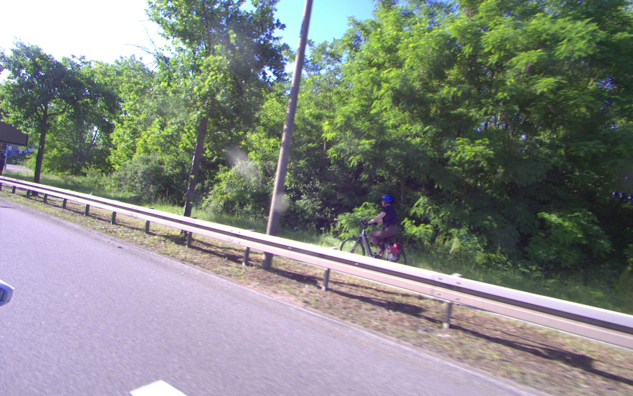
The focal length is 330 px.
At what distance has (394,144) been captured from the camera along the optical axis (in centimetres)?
970

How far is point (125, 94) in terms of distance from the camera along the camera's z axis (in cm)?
1064

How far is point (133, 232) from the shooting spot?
892 cm

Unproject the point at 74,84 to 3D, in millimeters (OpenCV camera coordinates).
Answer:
(-11383, -5496, 15174)

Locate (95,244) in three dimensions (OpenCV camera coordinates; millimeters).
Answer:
(-5365, 859, 7850)

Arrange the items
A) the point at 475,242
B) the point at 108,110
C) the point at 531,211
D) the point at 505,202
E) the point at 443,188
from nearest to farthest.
1. the point at 475,242
2. the point at 443,188
3. the point at 505,202
4. the point at 531,211
5. the point at 108,110

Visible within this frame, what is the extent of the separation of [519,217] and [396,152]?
5.06 metres

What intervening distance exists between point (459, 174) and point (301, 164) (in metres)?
5.80

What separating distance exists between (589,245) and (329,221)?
8678mm

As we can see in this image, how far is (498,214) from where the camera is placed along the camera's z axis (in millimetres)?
10801

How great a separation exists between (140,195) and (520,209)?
765 inches

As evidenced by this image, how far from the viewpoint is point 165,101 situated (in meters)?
8.54

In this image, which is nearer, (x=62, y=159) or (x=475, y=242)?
(x=475, y=242)

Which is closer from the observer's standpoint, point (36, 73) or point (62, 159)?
point (36, 73)

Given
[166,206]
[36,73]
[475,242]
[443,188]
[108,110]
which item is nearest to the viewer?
[475,242]

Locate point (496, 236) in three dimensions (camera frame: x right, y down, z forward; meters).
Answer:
(5.73, 0.90, 10.47)

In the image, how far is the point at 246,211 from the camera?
1586 centimetres

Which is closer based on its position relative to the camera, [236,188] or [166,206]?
[236,188]

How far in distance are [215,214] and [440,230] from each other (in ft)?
31.1

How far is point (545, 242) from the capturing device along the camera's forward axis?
410 inches

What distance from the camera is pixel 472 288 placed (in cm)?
726

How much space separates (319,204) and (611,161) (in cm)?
893

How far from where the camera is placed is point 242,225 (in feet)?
45.1
